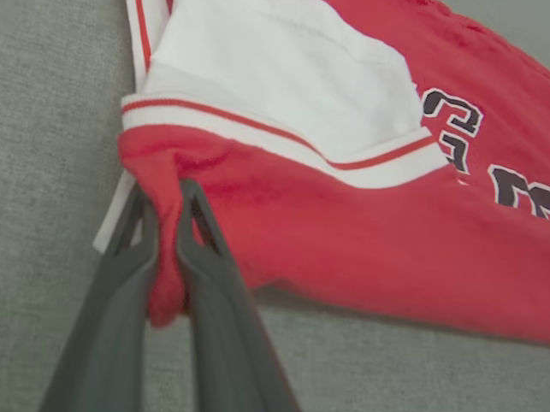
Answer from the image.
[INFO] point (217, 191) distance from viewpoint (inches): 5
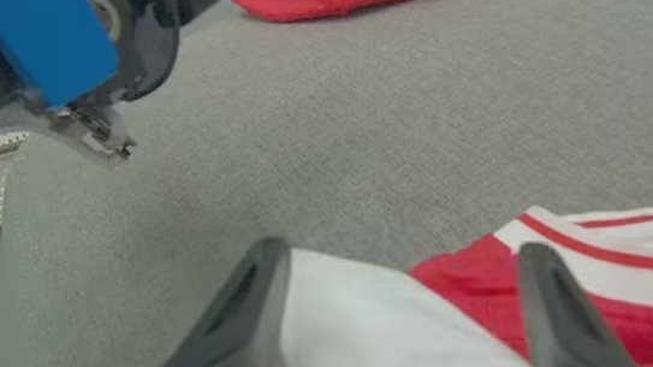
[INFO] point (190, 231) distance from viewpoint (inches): 10
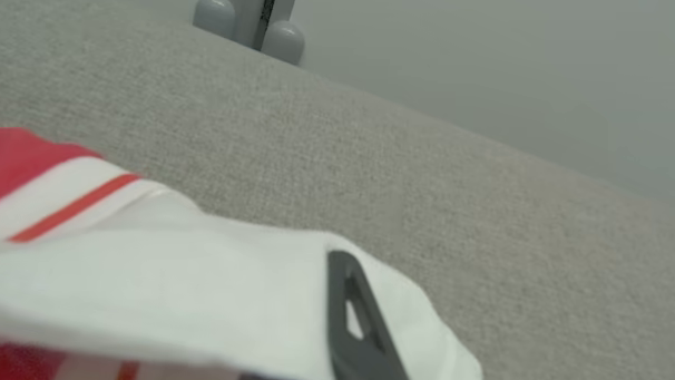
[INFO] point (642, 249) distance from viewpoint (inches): 10
